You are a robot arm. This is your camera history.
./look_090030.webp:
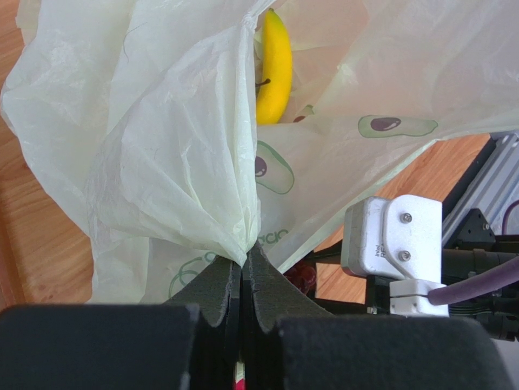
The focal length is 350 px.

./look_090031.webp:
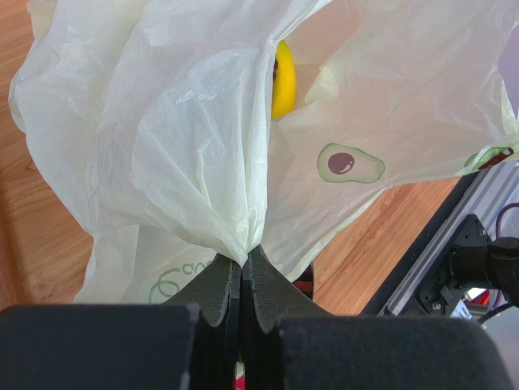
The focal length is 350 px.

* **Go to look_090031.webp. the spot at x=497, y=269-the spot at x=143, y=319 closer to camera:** spot at x=143, y=319
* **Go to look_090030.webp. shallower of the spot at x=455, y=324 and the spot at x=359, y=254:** spot at x=455, y=324
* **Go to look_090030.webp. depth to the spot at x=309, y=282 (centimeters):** 36.9
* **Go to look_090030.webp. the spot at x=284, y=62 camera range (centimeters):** 39.9
